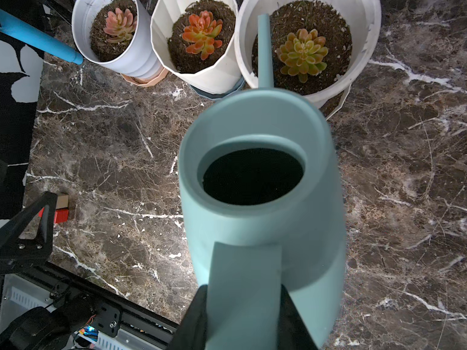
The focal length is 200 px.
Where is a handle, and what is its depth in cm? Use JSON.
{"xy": [242, 307], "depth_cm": 7.0}
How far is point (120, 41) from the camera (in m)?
0.362
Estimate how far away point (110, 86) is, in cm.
47.7
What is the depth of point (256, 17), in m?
0.280
